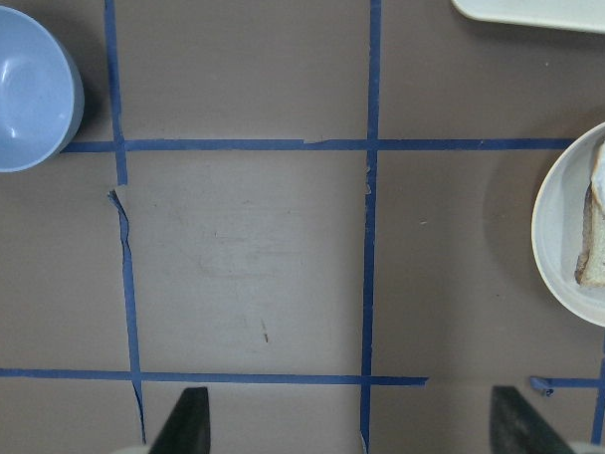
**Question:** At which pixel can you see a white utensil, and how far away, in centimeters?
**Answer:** Not found.

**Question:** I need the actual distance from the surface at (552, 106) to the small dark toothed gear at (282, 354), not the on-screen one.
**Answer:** Not visible.

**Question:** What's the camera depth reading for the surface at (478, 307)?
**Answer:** About 45.2 cm.

